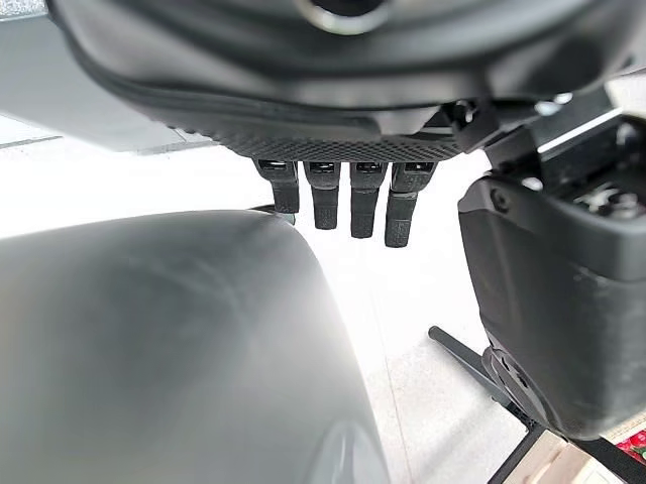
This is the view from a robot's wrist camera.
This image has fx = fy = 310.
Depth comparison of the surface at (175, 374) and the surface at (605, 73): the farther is the surface at (175, 374).
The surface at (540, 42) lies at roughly 5 cm from the camera.
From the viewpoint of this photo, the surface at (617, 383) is 7 cm away.
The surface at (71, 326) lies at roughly 10 cm from the camera.
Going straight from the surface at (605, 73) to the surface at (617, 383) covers 6 cm.
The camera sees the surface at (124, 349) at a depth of 10 cm.
